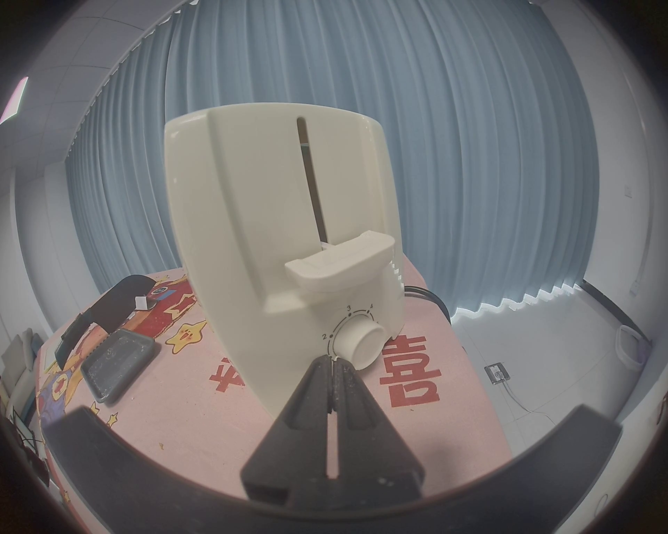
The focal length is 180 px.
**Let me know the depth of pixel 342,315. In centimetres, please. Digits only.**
9.0

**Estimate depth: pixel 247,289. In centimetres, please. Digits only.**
6.4

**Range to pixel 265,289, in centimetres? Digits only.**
7.0

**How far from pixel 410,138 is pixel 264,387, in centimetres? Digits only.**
98.6

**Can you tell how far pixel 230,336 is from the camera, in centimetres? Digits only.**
6.4

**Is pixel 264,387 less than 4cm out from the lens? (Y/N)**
N

